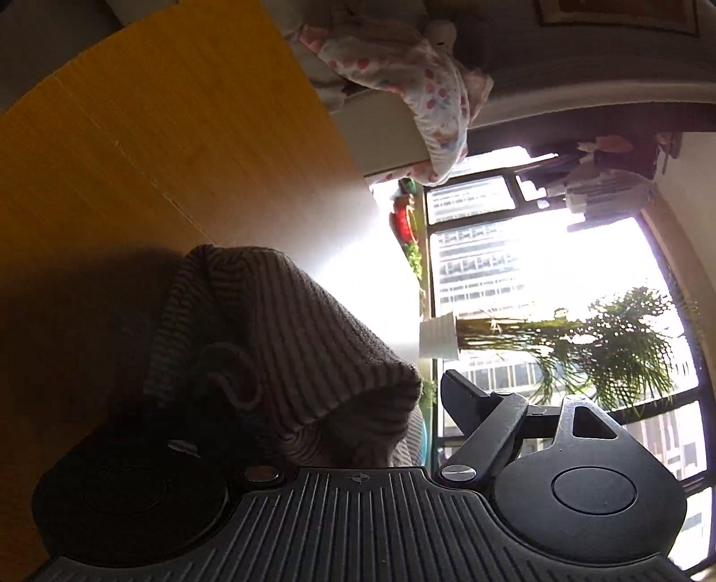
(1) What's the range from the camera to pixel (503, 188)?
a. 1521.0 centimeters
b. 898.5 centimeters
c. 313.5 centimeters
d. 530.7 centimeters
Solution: c. 313.5 centimeters
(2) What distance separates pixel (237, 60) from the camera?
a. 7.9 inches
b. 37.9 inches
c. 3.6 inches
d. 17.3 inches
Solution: a. 7.9 inches
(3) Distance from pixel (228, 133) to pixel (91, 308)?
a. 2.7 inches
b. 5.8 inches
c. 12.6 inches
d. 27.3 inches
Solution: b. 5.8 inches
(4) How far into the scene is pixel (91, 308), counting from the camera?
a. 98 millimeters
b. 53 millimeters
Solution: a. 98 millimeters
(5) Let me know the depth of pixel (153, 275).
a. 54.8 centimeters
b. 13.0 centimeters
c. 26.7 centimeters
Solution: b. 13.0 centimeters
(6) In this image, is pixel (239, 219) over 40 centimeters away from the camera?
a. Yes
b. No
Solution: b. No
